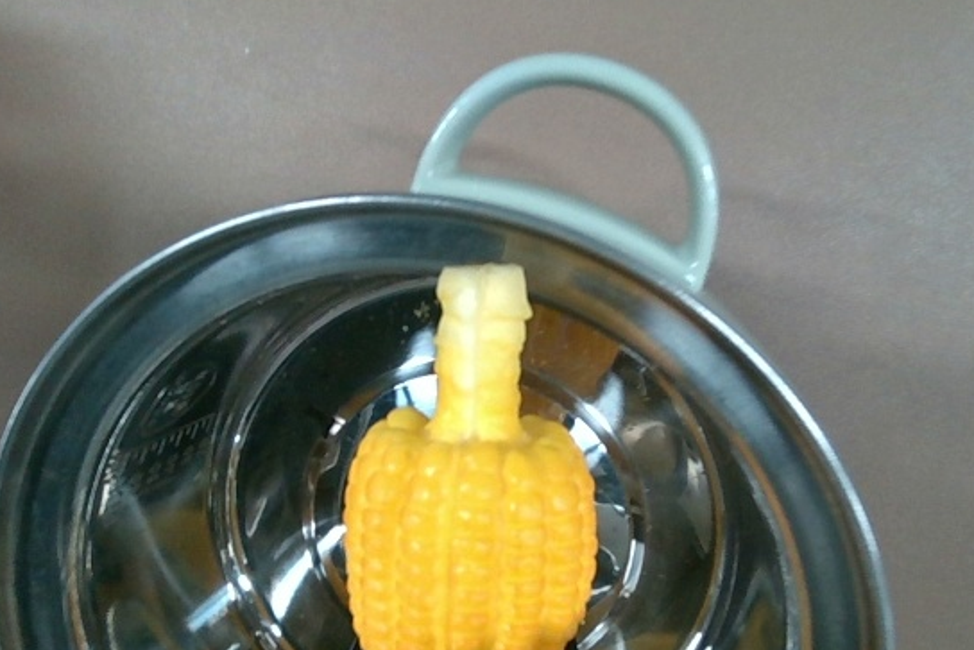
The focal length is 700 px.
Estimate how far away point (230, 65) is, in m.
0.275
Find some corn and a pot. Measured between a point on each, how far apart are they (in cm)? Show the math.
Corn: at (468, 548), depth ≈ 12.0 cm
Pot: at (794, 502), depth ≈ 15.9 cm
Difference across the image ≈ 7.2 cm
Depth difference = 15.9 - 12.0 = 3.9 cm
Distance = √(difference across the image² + depth difference²) = √(7.2² + 3.9²) = 8.2 cm
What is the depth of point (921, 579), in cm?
28.7
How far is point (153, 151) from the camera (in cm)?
28.6
